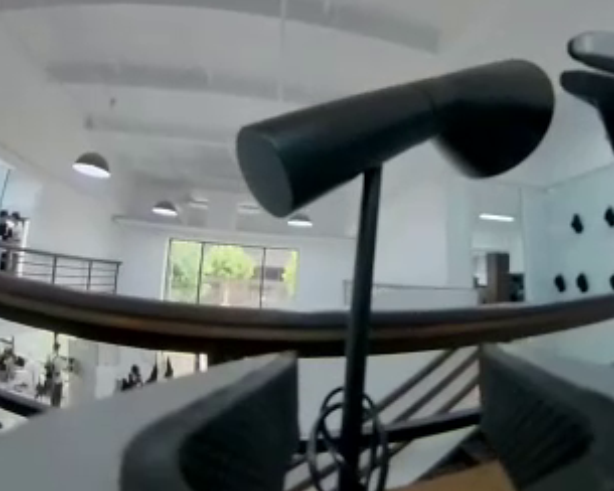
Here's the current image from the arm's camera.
what depth is pixel (431, 204) at
Don't use digits.
=> Three hundred eighty-four centimetres.
For this image, is pixel (468, 111) less than 9 centimetres away from the camera? Yes or no?
=> No.
How far is pixel (107, 113) from where the picture was taken? Don't use digits.
=> Five hundred two centimetres.
